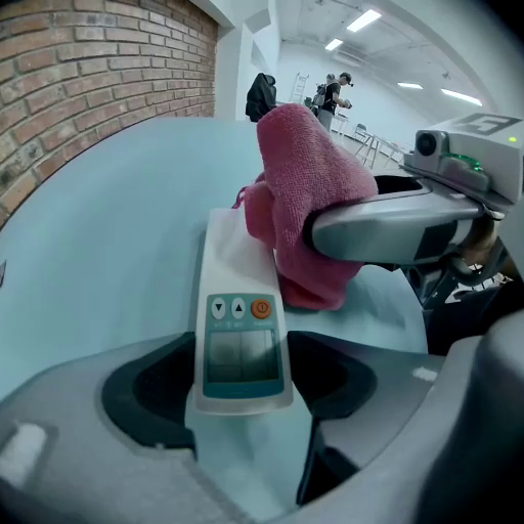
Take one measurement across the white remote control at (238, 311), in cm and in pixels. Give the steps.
True size ~ 5.9 cm
Opposite edges: (195, 314), (282, 308)
Apparent size = sqrt((282 - 195)**2 + (314 - 308)**2) = 87 px
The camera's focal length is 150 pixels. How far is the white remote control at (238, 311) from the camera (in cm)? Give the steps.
Distance = focal length * true size / apparent size = 150 * 5.9 / 87 = 10.2 cm
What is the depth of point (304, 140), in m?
0.061
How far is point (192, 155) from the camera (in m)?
0.249
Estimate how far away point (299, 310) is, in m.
0.117
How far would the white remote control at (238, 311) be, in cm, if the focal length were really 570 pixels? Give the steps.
Distance = focal length * true size / apparent size = 570 * 5.9 / 87 = 38.7 cm
